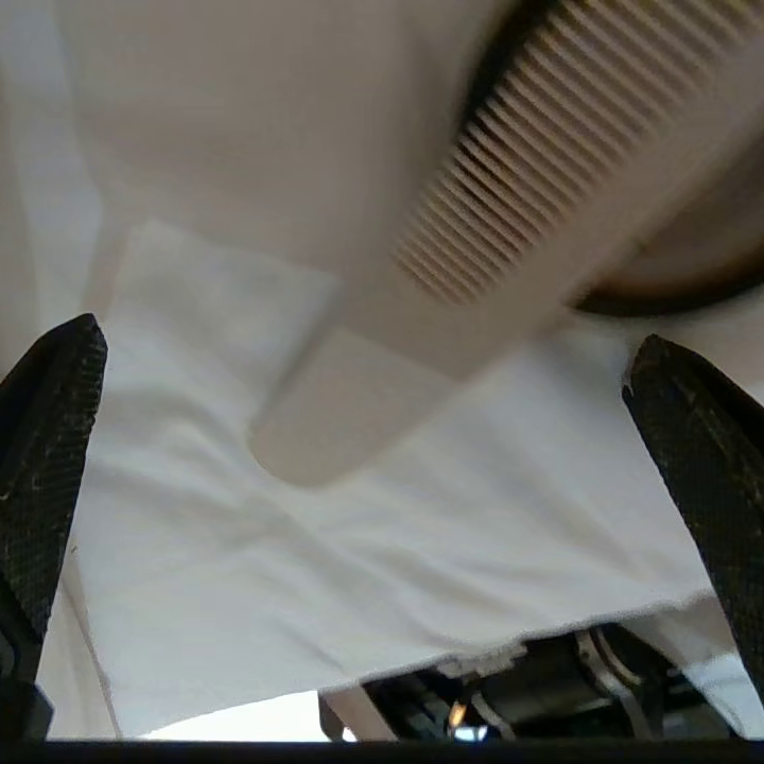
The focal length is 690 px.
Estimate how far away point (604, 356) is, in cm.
13.6
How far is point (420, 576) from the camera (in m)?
0.192
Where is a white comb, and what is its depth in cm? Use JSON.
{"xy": [645, 86], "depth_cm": 9.0}
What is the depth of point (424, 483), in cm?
16.9
